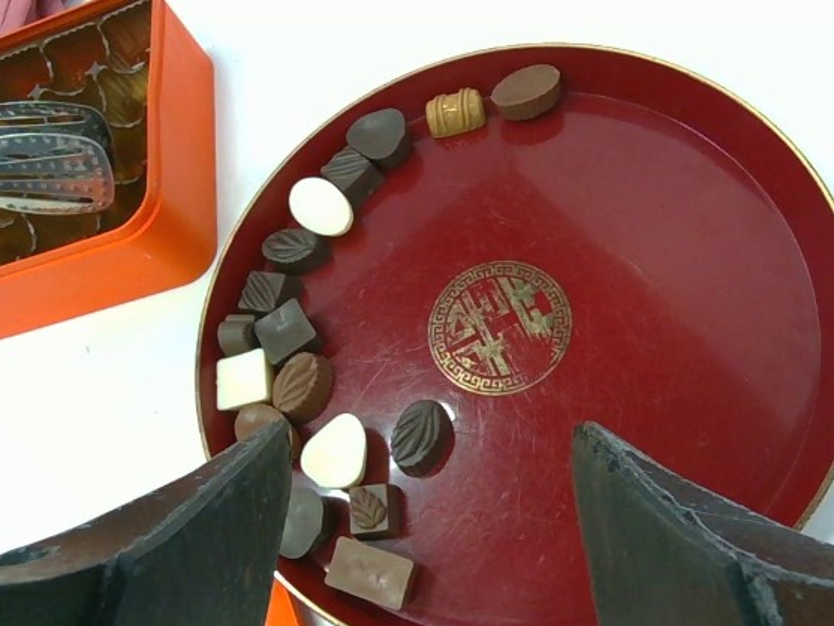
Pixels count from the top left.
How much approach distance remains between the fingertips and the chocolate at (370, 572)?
2 centimeters

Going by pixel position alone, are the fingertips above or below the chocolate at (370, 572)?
above

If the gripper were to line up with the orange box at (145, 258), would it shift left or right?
left

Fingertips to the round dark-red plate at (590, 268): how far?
19 centimeters

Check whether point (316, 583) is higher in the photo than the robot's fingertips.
no

